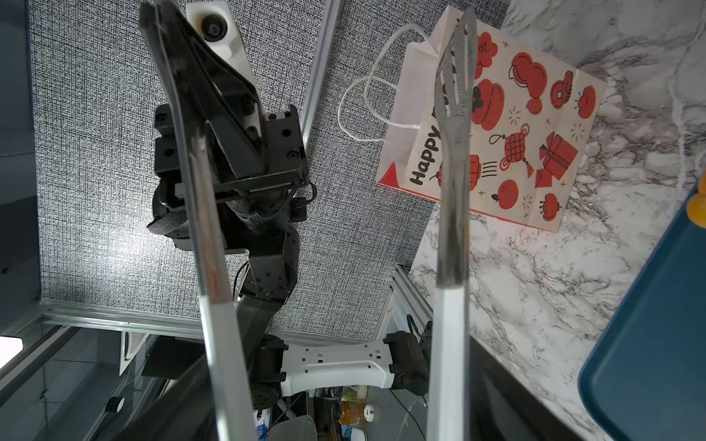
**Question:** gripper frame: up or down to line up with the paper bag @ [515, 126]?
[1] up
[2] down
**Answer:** 1

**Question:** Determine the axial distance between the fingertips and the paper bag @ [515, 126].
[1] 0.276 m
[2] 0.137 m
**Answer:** 1

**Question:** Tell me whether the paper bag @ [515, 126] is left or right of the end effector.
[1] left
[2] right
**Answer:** 2

